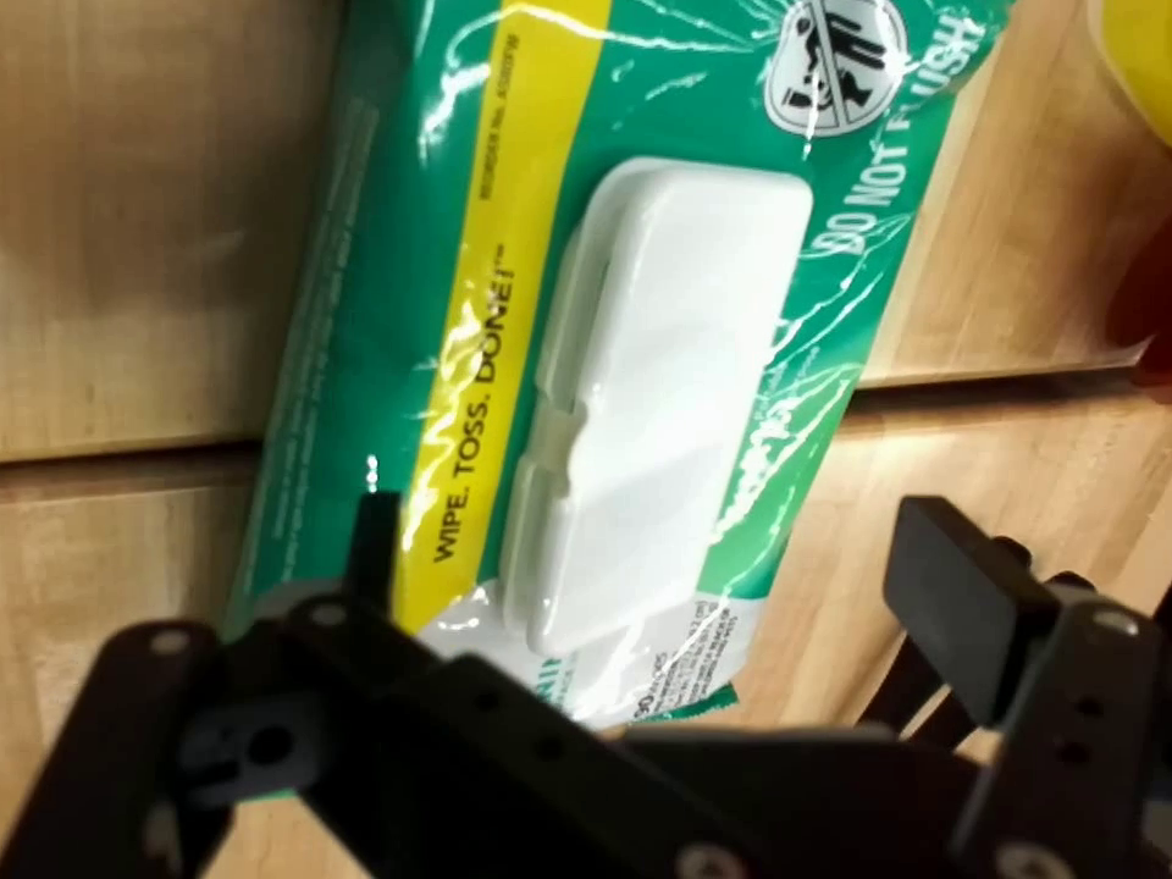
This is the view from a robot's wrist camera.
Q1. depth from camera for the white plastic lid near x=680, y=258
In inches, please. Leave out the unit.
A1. 6.9

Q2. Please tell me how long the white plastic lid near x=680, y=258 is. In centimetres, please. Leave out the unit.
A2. 11.0

